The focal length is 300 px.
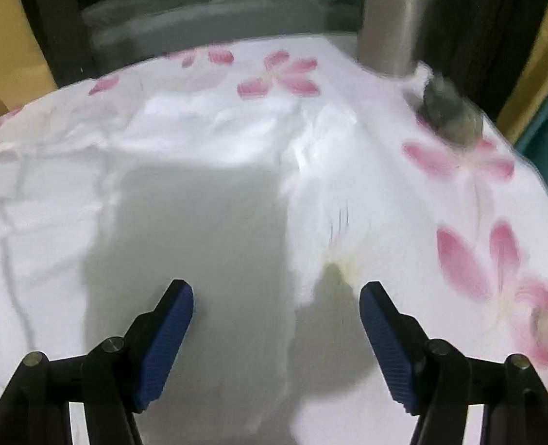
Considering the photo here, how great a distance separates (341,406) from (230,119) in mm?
216

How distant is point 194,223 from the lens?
6.84 inches

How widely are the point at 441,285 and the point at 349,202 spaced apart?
0.243ft

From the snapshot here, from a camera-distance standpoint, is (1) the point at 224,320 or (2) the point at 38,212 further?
(2) the point at 38,212

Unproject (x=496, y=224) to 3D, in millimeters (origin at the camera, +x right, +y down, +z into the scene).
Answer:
(151, 3, 162)

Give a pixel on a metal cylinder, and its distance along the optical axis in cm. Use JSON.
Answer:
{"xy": [401, 10], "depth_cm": 21.4}

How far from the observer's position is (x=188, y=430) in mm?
107

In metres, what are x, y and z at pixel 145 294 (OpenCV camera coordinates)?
(-0.069, 0.039, 0.148)

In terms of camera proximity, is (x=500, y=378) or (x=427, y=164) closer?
(x=500, y=378)

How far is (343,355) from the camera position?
12.6cm

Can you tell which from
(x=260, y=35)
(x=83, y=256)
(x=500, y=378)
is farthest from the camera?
(x=260, y=35)

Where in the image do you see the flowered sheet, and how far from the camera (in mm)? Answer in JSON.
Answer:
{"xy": [473, 258], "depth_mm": 149}

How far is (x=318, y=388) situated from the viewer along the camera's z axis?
11.8cm

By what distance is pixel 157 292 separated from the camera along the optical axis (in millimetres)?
148

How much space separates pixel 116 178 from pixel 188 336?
13.3 cm

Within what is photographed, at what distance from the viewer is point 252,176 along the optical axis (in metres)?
0.194

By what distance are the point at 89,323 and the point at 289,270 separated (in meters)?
0.117

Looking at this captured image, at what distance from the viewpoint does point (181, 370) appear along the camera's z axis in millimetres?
125

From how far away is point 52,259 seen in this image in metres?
0.159
